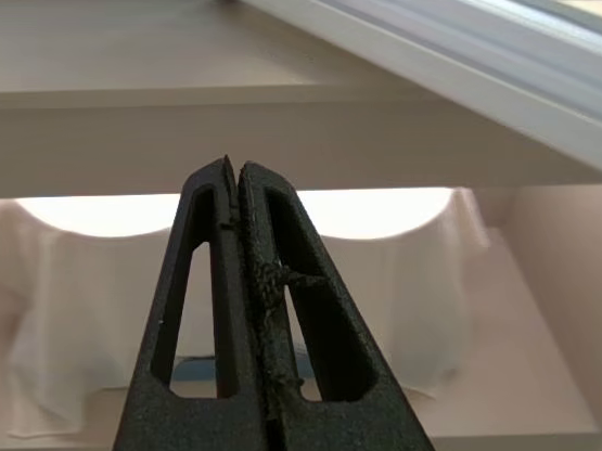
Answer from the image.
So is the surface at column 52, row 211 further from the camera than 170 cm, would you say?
no

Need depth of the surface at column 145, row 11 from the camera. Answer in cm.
52.1 cm

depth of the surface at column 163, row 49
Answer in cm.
48.6 cm

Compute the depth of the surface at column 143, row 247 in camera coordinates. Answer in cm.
71.3 cm

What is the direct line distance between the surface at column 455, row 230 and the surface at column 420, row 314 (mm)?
99 mm

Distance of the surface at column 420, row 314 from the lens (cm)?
80.1 cm

